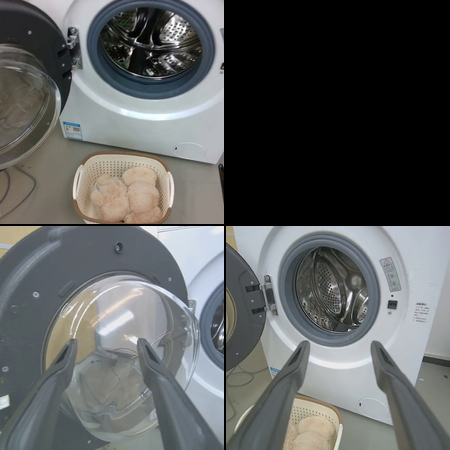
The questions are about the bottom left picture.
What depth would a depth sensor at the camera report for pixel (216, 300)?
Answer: 16.1 inches.
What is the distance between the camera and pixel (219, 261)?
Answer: 14.8 inches.
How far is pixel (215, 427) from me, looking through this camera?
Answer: 20.8 inches.
